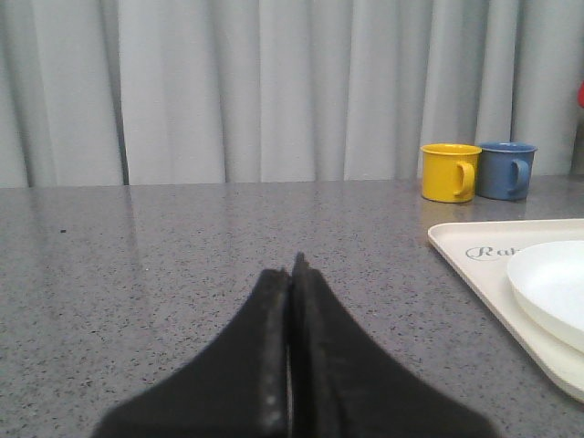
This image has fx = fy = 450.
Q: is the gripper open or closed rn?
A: It looks closed, with the dark shape at the bottom meeting along a center line.
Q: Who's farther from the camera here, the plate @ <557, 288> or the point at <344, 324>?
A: The plate @ <557, 288>
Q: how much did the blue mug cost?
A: Can't tell from a photo.
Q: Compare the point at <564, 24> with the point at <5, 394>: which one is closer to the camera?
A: The point at <5, 394>
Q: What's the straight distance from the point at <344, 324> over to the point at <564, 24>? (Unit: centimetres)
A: Roughly 76.0 cm
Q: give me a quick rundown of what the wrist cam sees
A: A speckled grey tabletop with a white curtain or pleated panel behind it. A yellow mug and a blue mug sit at the back right, and a white dish rests on a cream tray at the right edge. A dark, blurry pointed shape comes up from the bottom center.
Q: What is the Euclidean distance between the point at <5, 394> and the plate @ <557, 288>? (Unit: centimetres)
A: Roughly 38.3 cm
